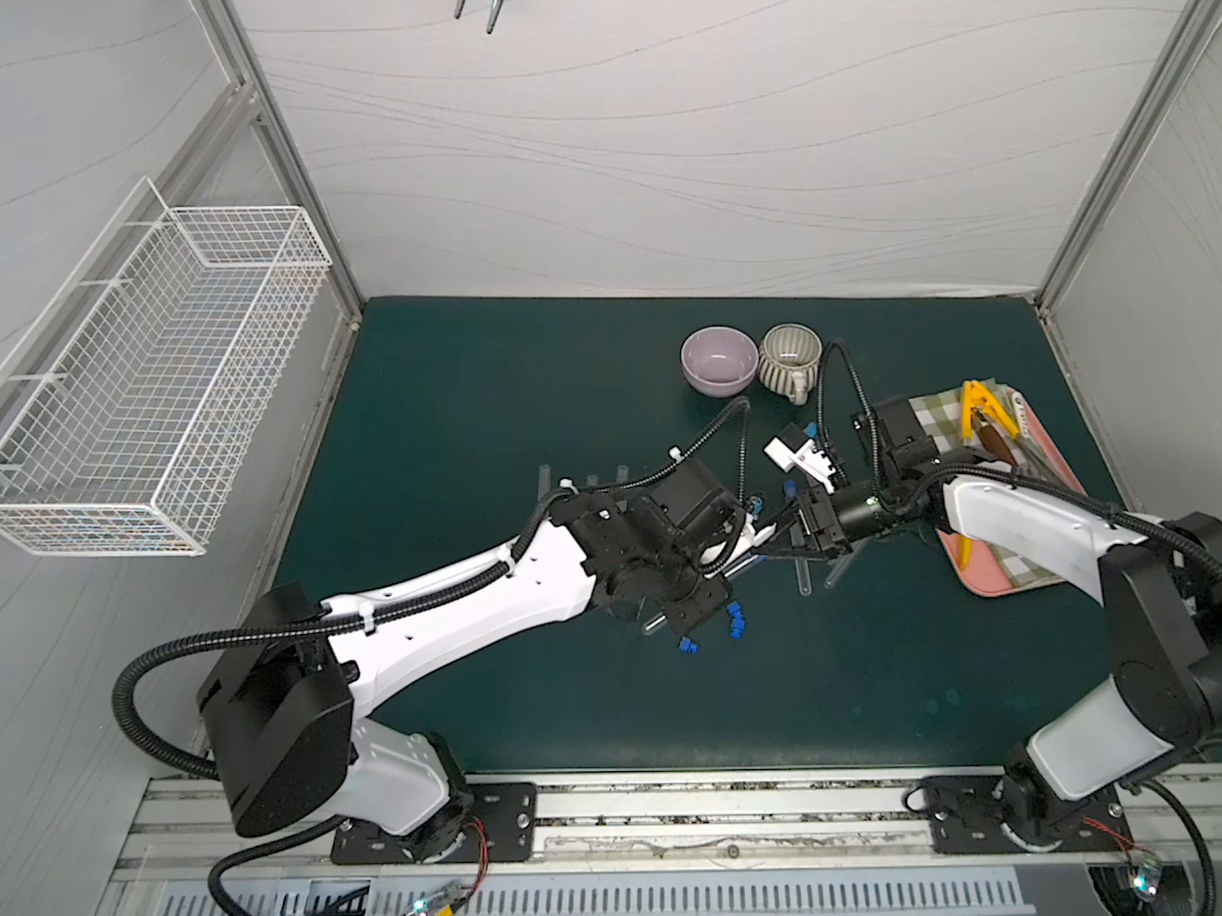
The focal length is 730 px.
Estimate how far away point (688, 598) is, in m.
0.692
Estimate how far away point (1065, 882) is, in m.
0.719
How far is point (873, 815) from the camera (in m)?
0.766
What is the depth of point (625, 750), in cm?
79.7
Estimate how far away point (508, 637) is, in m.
0.522
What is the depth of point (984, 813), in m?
0.749
